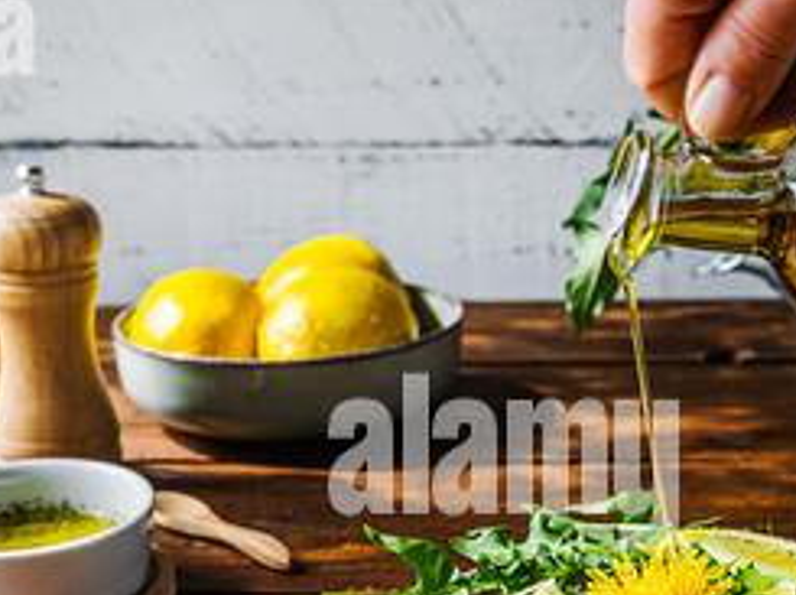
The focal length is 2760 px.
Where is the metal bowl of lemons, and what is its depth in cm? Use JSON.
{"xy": [287, 346], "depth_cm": 140.0}
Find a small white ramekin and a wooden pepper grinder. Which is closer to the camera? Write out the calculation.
Small white ramekin: at (21, 570), depth ≈ 114.2 cm
Wooden pepper grinder: at (43, 323), depth ≈ 130.4 cm
Depths: 114.2 < 130.4
Answer: small white ramekin
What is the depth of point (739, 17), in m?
1.046
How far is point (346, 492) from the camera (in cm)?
134.8
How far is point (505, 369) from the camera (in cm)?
154.5
